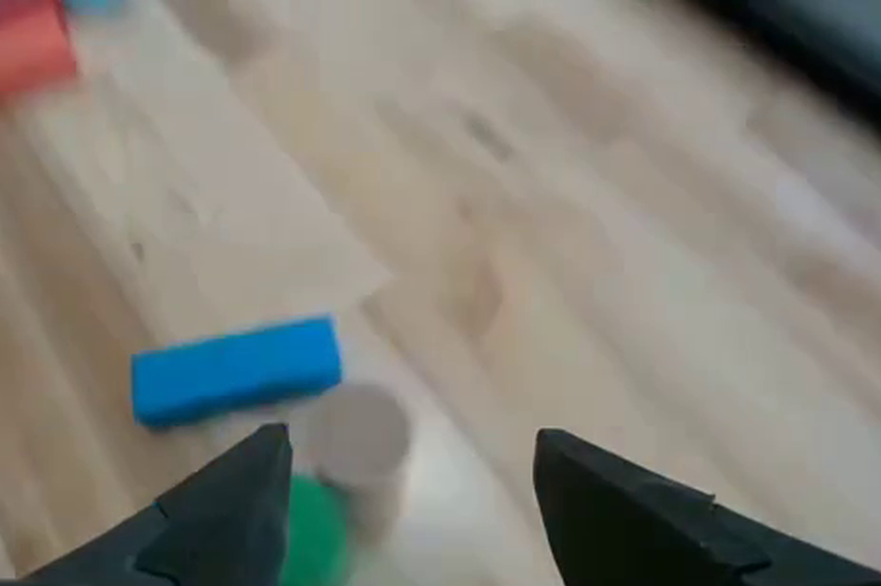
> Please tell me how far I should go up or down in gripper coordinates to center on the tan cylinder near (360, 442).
Move the gripper 2.8 cm down.
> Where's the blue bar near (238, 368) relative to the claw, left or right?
Looks like left.
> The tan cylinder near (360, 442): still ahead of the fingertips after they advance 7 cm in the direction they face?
No.
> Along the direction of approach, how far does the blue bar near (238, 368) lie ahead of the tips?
Around 11.4 cm forward.
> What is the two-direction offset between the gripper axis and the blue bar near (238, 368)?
You'd move 5.5 cm left and 3.2 cm down.
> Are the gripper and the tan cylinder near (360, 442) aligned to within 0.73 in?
No.
